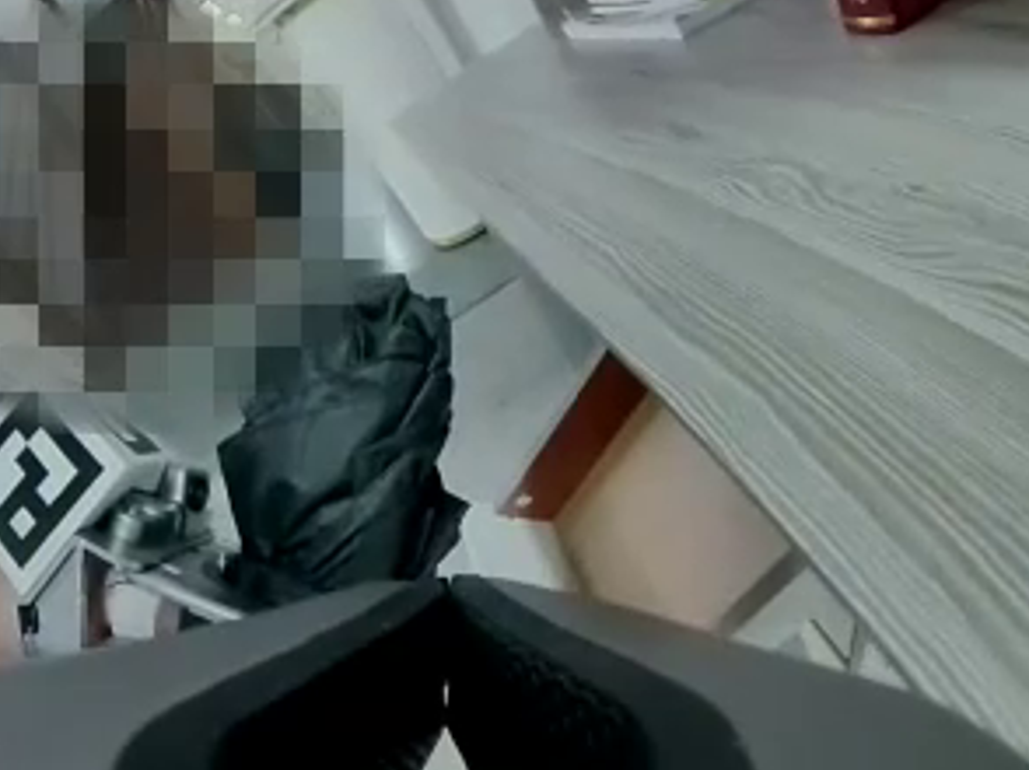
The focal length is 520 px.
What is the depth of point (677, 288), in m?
0.220
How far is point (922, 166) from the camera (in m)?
0.182
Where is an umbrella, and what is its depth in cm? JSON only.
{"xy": [341, 446], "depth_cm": 20.2}
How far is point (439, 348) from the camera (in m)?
0.230
